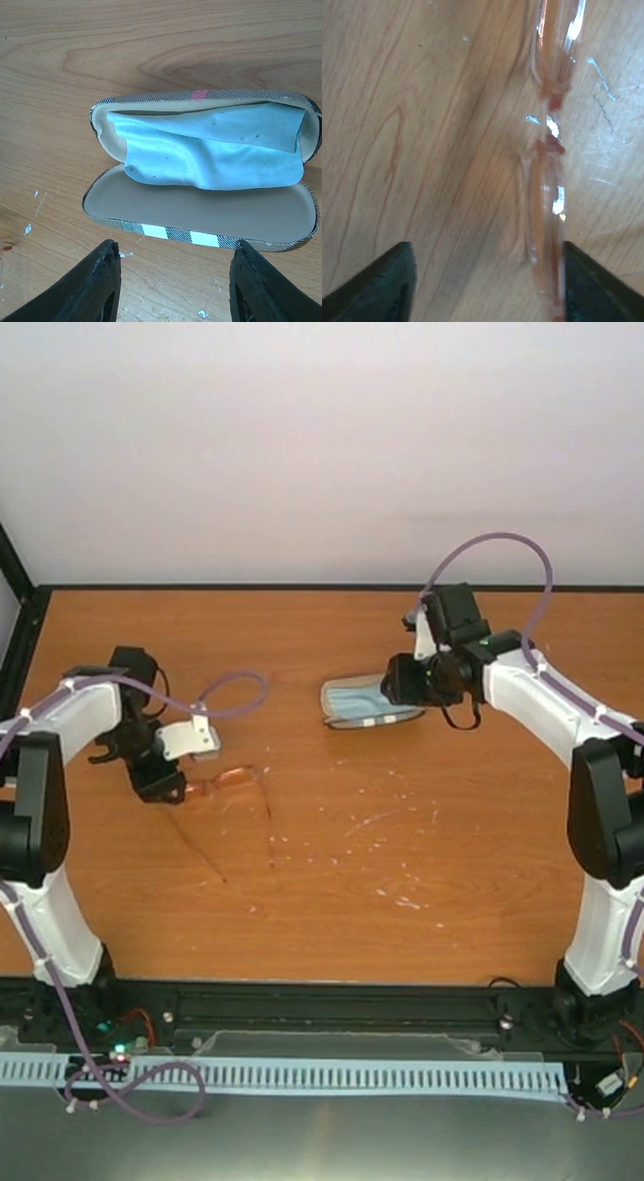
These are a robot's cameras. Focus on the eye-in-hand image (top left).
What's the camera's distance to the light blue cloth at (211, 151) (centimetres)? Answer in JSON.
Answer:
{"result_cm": 18.8}
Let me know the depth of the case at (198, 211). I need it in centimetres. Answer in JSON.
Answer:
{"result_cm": 17.1}
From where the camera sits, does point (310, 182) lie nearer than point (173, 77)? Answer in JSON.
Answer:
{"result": true}
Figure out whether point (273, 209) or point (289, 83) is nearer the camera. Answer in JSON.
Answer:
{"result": "point (273, 209)"}
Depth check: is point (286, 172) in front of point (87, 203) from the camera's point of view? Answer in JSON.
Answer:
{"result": true}
